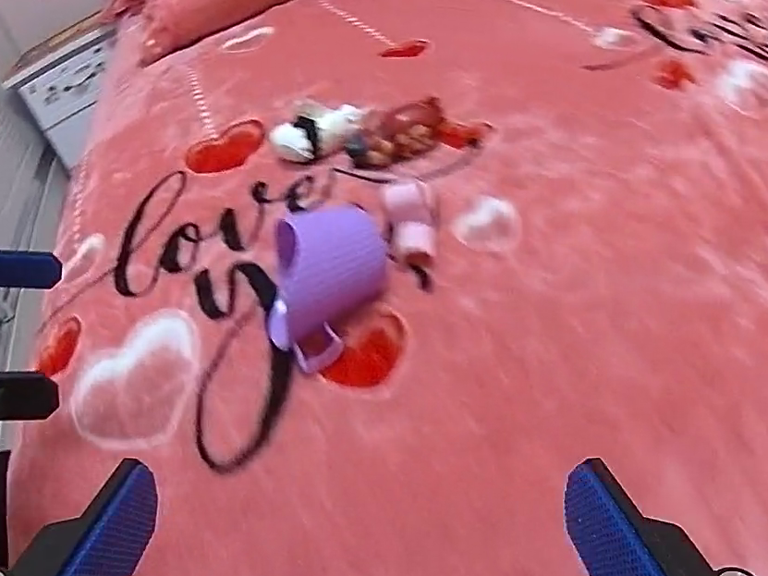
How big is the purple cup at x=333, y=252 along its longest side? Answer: 0.094 metres or so.
